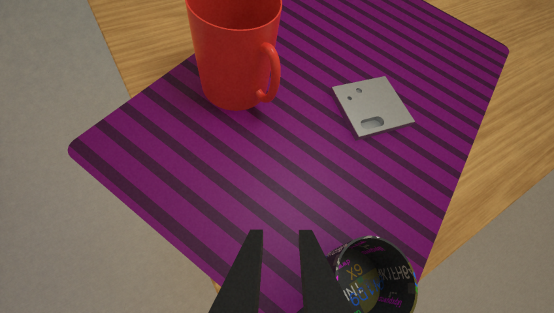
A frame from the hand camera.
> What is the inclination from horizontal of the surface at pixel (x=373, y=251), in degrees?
~87°.
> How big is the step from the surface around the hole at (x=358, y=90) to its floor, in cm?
~0.4 centimeters.
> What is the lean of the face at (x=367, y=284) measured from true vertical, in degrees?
~90°.
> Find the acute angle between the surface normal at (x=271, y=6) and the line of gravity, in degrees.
~90°.
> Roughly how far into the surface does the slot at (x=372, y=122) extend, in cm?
~0.9 centimeters.
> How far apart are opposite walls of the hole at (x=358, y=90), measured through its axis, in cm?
~0.9 centimeters.
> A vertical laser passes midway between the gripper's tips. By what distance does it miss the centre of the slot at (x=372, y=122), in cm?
~22.6 centimeters.
